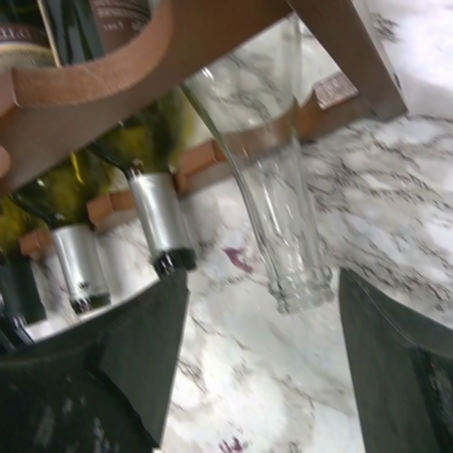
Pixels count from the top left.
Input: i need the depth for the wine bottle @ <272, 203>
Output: ~0.189 m.
